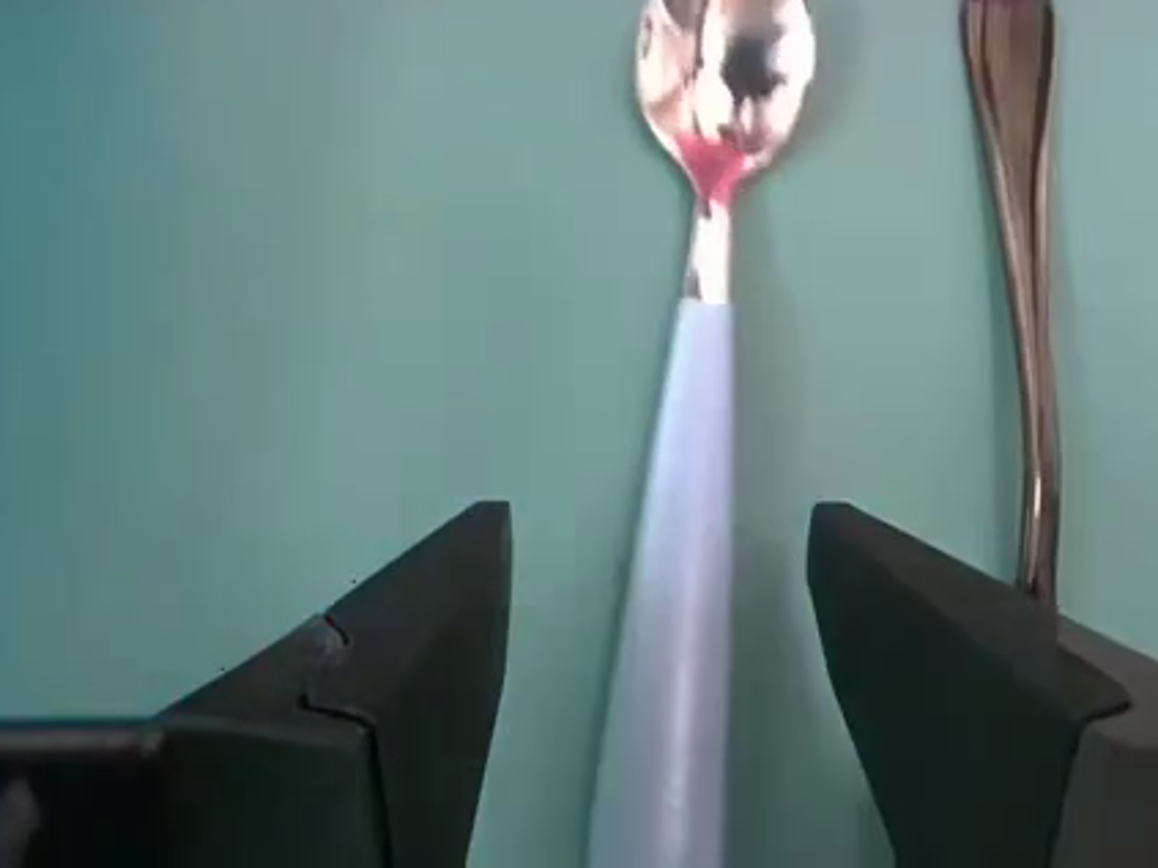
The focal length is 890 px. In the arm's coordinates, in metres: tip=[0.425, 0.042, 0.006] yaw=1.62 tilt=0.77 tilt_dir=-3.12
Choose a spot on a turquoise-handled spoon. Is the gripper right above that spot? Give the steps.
Turquoise-handled spoon: pixel (677, 513)
Spot straight below the gripper: (659, 549)
Gap right in the picture ≈ 0.003 m
Gap up in the picture ≈ 0.005 m
Picture right, in the arm's axes = (cos(yaw), sin(yaw)) = (cos(1.62), sin(1.62)) = (-0.049, 0.999)
Picture up, in the arm's axes = (-sin(yaw), cos(yaw)) = (-0.999, -0.049)
Move = gap right × picture right + gap up × picture up = 0.003 × (-0.049, 0.999) + 0.005 × (-0.999, -0.049) = (-0.005, 0.003) m
New position = tip + move = (0.425, 0.042) + (-0.005, 0.003) = (0.420, 0.045) m
Length of the move = √((-0.005)² + 0.003²) = 0.006 m
Lined up (within 0.02 m)? 0.006 < 0.02, so yes
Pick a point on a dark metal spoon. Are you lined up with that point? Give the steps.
Dark metal spoon: pixel (1025, 294)
Spot straight below the gripper: (659, 549)
Gap right in the picture ≈ 0.058 m
Gap up in the picture ≈ 0.040 m
Picture right, in the arm's axes = (cos(yaw), sin(yaw)) = (cos(1.62), sin(1.62)) = (-0.049, 0.999)
Picture up, in the arm's axes = (-sin(yaw), cos(yaw)) = (-0.999, -0.049)
Move = gap right × picture right + gap up × picture up = 0.058 × (-0.049, 0.999) + 0.040 × (-0.999, -0.049) = (-0.043, 0.056) m
New position = tip + move = (0.425, 0.042) + (-0.043, 0.056) = (0.382, 0.098) m
Length of the move = √((-0.043)² + 0.056²) = 0.071 m
Lined up (within 0.02 m)? 0.071 ≥ 0.02, so no
